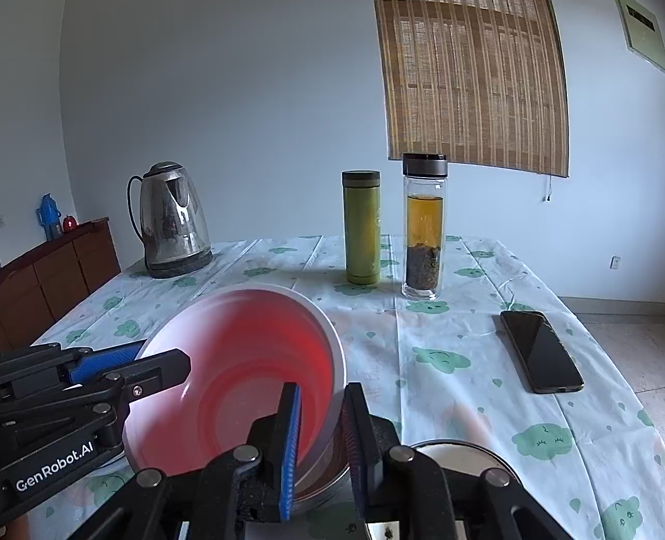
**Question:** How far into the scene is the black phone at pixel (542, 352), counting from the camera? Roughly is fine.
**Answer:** 1 ft

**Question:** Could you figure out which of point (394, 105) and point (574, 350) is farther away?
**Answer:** point (394, 105)

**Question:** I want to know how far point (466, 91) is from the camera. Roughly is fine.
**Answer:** 5 ft

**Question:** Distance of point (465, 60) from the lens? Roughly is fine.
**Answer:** 5 ft

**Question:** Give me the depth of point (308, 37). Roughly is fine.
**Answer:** 5 ft

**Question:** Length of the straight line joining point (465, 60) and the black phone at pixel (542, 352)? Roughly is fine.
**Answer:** 6 ft

